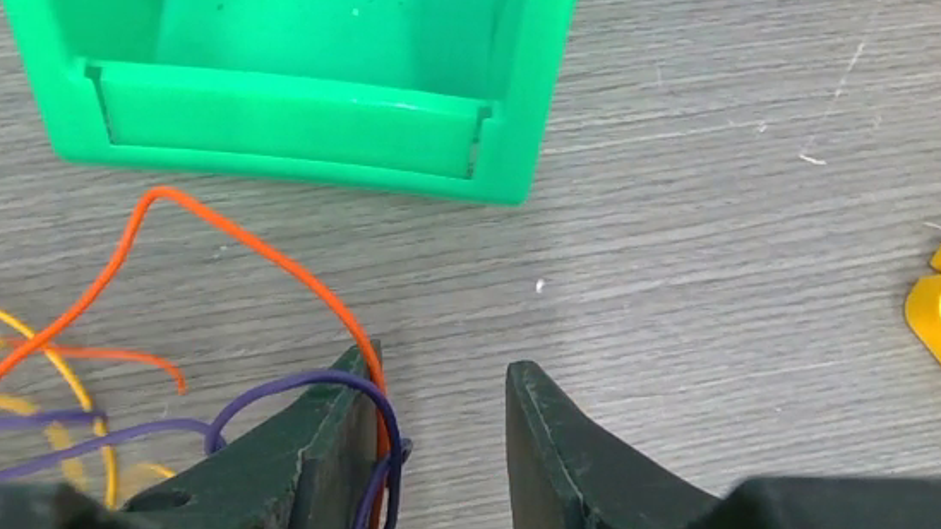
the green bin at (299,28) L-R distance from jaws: 4.5 centimetres left
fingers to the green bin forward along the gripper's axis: 11.9 centimetres
